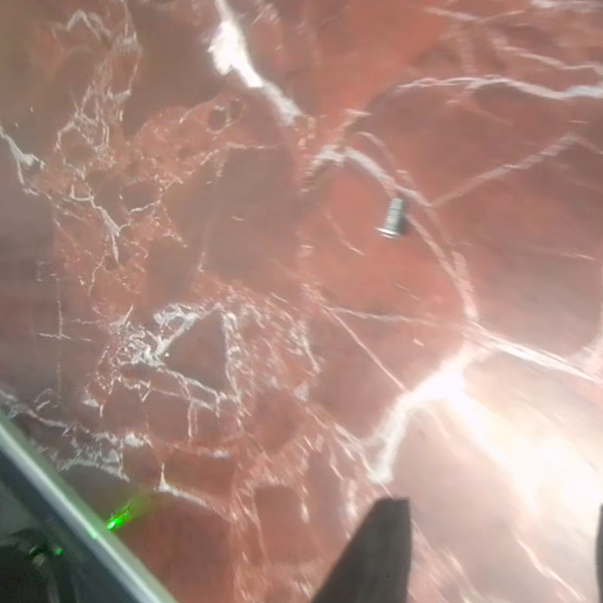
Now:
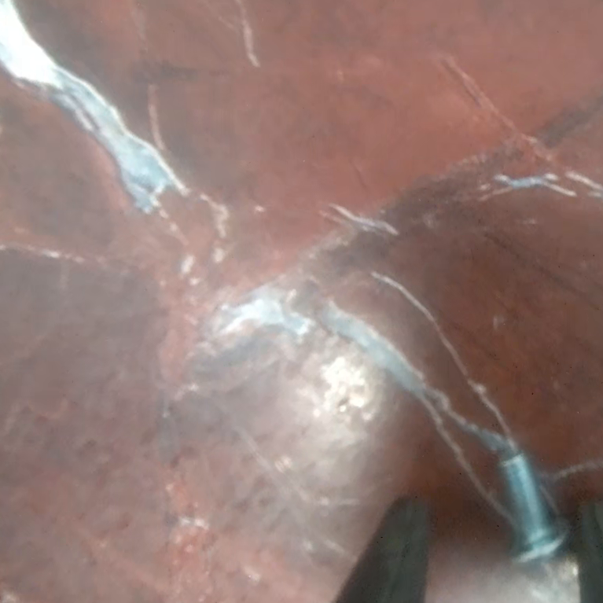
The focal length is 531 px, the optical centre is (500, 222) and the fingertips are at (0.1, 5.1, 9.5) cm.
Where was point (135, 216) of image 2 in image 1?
[285, 127]
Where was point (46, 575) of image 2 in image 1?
[258, 277]
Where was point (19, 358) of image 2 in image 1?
[250, 188]
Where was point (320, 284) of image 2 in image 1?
[343, 140]
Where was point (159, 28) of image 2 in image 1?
[291, 59]
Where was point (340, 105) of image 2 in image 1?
[346, 71]
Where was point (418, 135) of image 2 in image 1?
[372, 76]
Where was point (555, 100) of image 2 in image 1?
[417, 52]
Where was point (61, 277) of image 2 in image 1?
[263, 155]
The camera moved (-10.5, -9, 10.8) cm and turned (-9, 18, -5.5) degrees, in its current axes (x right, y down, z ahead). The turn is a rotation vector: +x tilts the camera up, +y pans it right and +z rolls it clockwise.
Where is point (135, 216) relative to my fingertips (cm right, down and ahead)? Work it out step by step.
Match in image 1: (285, 127)
Lens distortion: small, but non-square pixels can throw off triangulation
Depth ≈ 9.3 cm
Right of the camera = (x - centre x) * depth / focal length = (135 - 500) * 9.3 / 531 = -6.4 cm
Down from the camera = (y - centre y) * depth / focal length = (216 - 222) * 9.3 / 531 = -0.1 cm
Offset = (right, down, depth) - fingertips = (-6.4, -0.1, 9.3) - (0.1, 5.1, 9.5) = (-6.5, -5.2, -0.2) cm
Is that point where the fingertips would close? no
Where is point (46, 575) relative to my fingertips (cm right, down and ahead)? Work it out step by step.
Match in image 1: (258, 277)
Lens distortion: small
Corrected for the turn = (258, 277) rotated by (9, -18, 5.5) degrees = (13, 158)
Disparity in y = 158 - 575 = -417 px
Pixels from centre = 158 - 222 = -64 px
Depth = (focal length * move down - pixels from centre * move ahead) / disparity = (531 * (-9) - (-64) * 10.8) / (-417) = (-4779 - (-691.2)) / (-417) = -4087.8 / (-417) = 9.8 cm
Right of the camera ≈ -8.4 cm
Down from the camera ≈ 6.1 cm
Offset = (right, down, depth) - fingertips = (-8.4, 6.1, 9.8) - (0.1, 5.1, 9.5) = (-8.5, 1.0, 0.3) cm
Is that point where the fingertips would close? no
